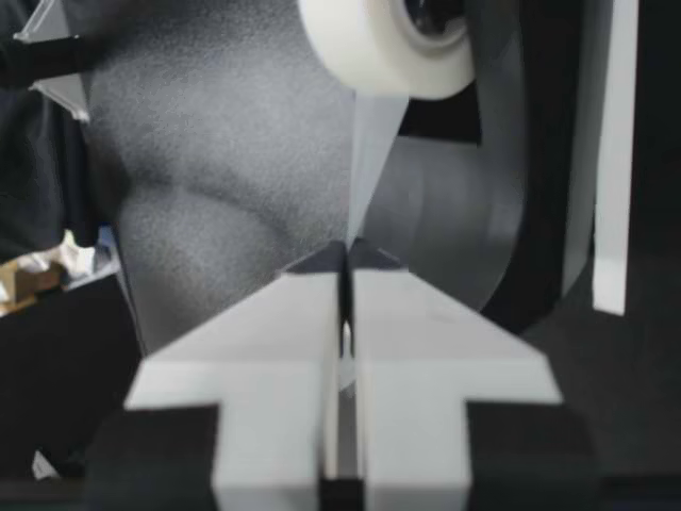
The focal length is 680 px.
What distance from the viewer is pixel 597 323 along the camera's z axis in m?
0.194

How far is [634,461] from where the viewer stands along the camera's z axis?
201 millimetres

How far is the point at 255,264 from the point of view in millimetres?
315

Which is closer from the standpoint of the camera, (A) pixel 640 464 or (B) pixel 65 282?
(A) pixel 640 464

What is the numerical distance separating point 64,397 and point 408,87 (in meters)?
1.745

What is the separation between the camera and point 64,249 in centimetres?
221.9

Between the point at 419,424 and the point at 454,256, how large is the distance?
0.109m

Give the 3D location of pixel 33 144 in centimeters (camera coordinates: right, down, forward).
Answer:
(-29.6, -11.8, 65.9)

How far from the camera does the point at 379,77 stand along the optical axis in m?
0.144

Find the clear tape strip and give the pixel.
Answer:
[372, 160]

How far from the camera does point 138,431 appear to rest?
6.0 cm

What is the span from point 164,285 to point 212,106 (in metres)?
0.133

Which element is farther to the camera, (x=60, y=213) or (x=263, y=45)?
(x=60, y=213)

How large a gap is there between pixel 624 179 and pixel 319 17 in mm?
90

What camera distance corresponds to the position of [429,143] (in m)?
0.165

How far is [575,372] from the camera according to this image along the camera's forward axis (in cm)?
20.6

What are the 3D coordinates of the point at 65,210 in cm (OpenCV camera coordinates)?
(-28.5, -5.8, 70.9)
